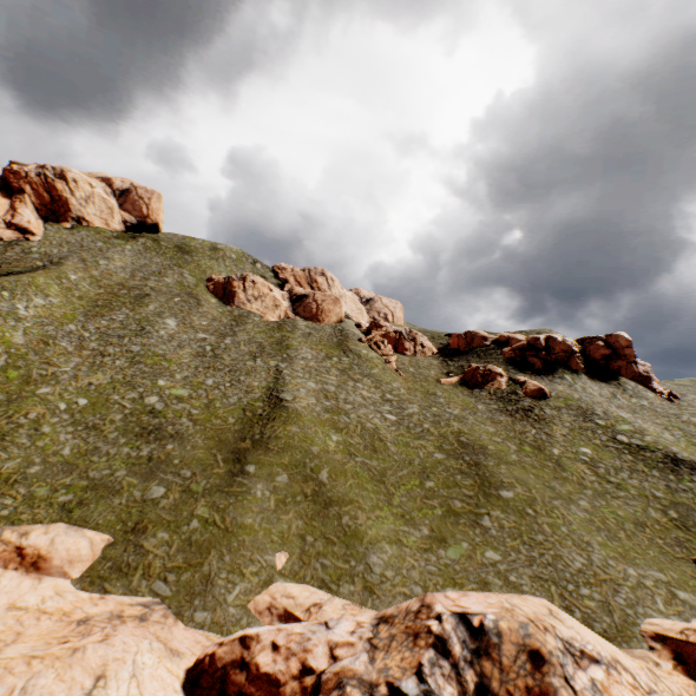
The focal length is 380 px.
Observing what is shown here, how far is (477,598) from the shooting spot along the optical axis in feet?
54.9

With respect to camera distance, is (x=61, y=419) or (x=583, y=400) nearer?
(x=61, y=419)

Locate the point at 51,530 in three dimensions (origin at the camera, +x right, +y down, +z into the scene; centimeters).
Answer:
(-1646, 1014, 2168)

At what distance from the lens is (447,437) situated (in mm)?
40101

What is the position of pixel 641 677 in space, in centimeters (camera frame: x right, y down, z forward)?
(1136, 1277, 1463)

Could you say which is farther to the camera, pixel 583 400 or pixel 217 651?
pixel 583 400

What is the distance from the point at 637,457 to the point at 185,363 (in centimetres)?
5036

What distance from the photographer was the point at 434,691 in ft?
40.7

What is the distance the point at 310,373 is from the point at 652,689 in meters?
38.3

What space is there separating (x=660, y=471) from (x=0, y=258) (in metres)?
88.9

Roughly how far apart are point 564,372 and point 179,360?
52.4 m

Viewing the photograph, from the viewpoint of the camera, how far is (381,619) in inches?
633

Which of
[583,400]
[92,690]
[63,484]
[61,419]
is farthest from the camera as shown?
[583,400]

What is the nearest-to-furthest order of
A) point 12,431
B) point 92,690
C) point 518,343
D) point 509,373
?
1. point 92,690
2. point 12,431
3. point 509,373
4. point 518,343

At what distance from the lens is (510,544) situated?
85.1ft

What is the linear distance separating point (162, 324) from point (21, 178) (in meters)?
45.8

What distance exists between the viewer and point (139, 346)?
45.7m

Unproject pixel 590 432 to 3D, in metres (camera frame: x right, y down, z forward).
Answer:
(27.60, 9.63, 42.44)

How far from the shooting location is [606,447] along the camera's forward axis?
131 ft

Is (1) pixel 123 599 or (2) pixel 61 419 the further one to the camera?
(2) pixel 61 419

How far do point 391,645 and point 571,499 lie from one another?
24332mm

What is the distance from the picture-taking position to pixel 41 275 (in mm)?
49813

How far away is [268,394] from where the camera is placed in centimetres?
4122
